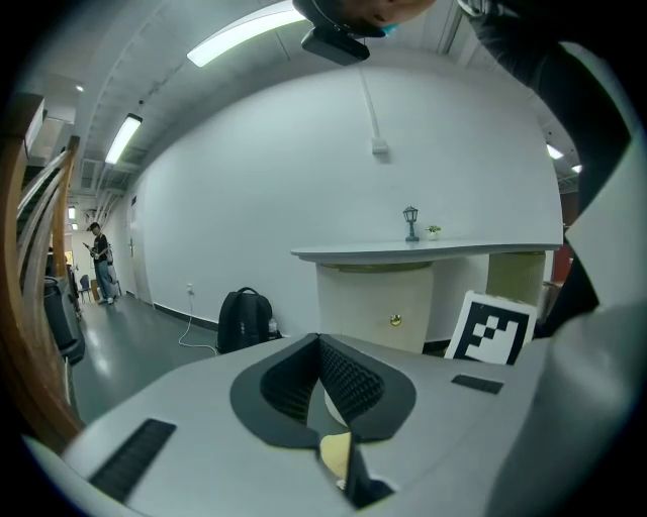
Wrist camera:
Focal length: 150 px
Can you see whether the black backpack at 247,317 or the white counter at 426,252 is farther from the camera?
the black backpack

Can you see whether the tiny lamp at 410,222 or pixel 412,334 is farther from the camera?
the tiny lamp at 410,222

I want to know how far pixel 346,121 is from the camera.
~76.9 centimeters

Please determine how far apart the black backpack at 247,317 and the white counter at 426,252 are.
~91.1 centimeters

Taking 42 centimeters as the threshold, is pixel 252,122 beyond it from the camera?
yep

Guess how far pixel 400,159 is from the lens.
~73.5 centimeters

